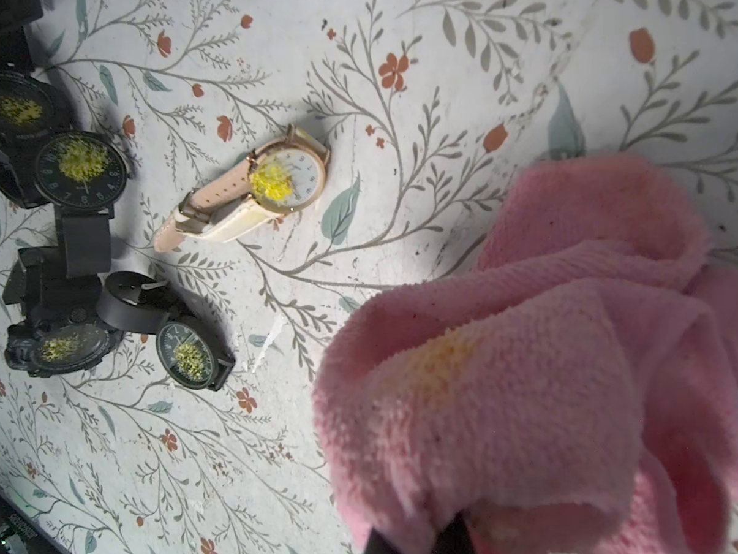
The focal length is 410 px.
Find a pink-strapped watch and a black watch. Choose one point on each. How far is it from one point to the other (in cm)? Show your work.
Pink-strapped watch: at (272, 184), depth ≈ 16.9 cm
Black watch: at (142, 307), depth ≈ 22.3 cm
Difference in the image plane ≈ 10.5 cm
Depth difference = 22.3 - 16.9 = 5.4 cm
Straight-line distance = sqrt(difference in the image plane^2 + depth difference^2) = sqrt(10.5^2 + 5.4^2) = 11.8 cm
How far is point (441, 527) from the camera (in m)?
0.070
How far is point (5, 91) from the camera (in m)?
0.235
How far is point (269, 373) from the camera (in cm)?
22.1
